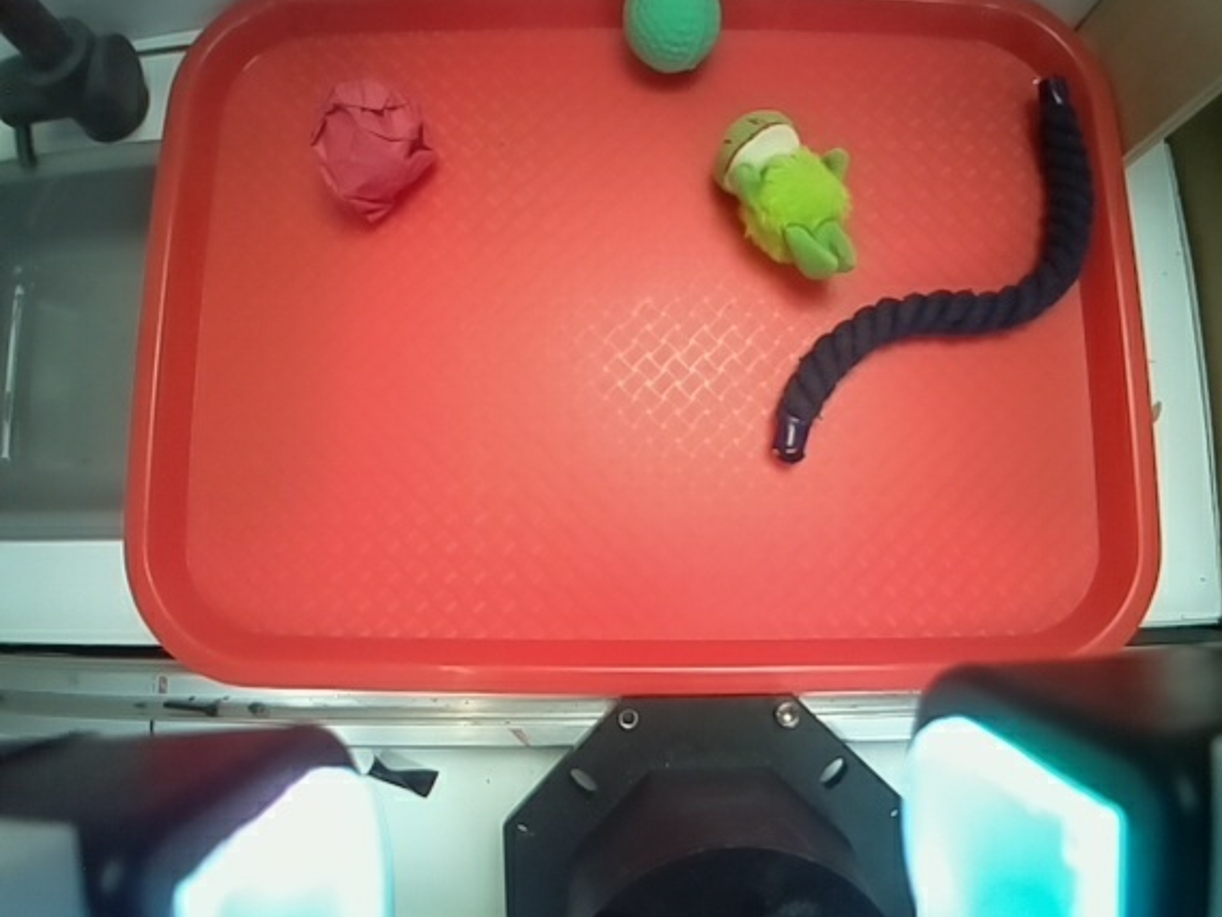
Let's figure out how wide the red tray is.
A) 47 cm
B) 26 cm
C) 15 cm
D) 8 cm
B
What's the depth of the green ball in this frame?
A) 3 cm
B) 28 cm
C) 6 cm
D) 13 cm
B
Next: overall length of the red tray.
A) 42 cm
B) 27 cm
A
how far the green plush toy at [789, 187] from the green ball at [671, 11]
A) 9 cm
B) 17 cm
A
